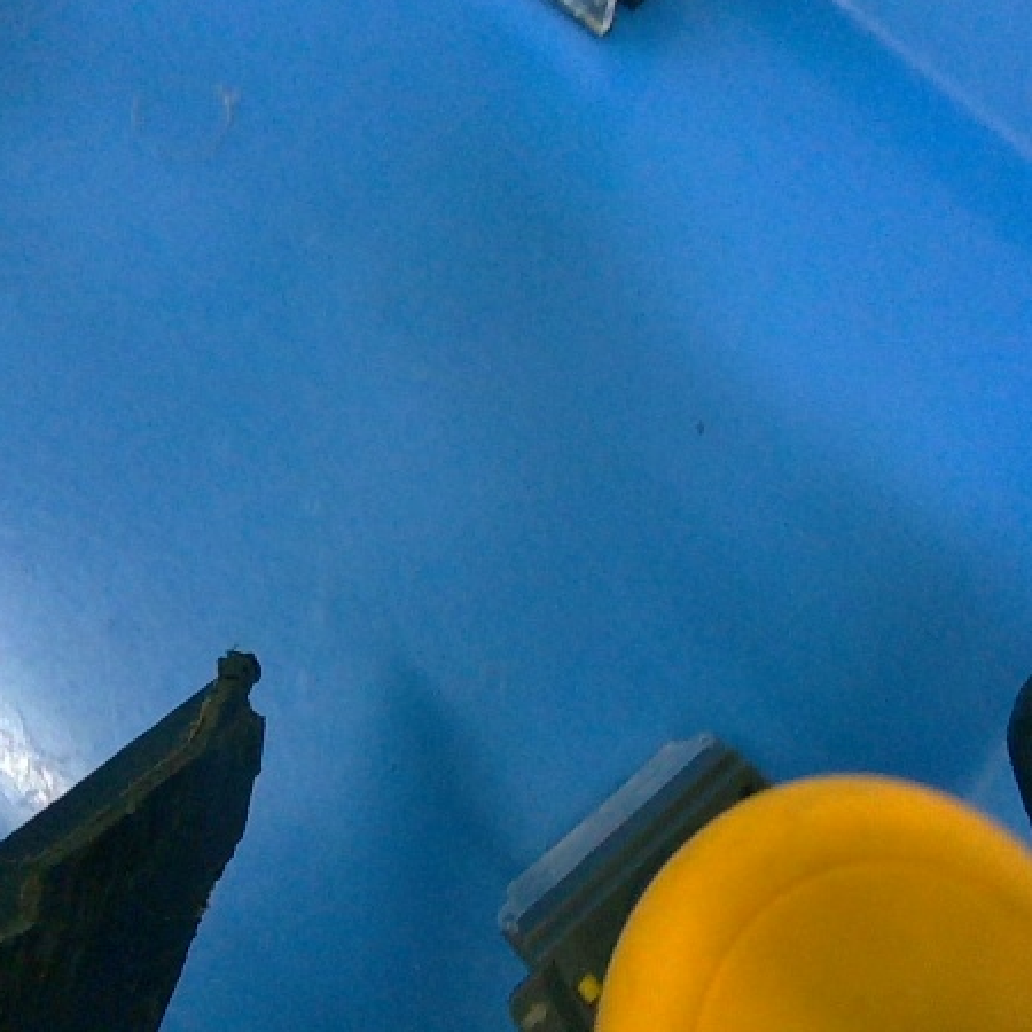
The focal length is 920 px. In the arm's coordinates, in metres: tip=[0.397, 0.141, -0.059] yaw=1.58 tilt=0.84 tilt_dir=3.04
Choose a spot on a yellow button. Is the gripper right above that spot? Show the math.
Yellow button: at (861, 907)
Where the gripper would land: (582, 733)
Offset right in the image ≈ 0.011 m
Offset up in the image ≈ -0.016 m
Image right, in the arm's axes = (cos(yaw), sin(yaw)) = (cos(1.58), sin(1.58)) = (-0.009, 1.000)
Image up, in the arm's axes = (-sin(yaw), cos(yaw)) = (-1.000, -0.009)
Move = offset right × image right + offset up × image up = 0.011 × (-0.009, 1.000) + (-0.016) × (-1.000, -0.009) = (0.016, 0.011) m
New position = tip + move = (0.397, 0.141) + (0.016, 0.011) = (0.413, 0.152) m
Length of the move = √(0.016² + 0.011²) = 0.019 m
Lined up (within 0.02 m)? 0.019 < 0.02, so yes
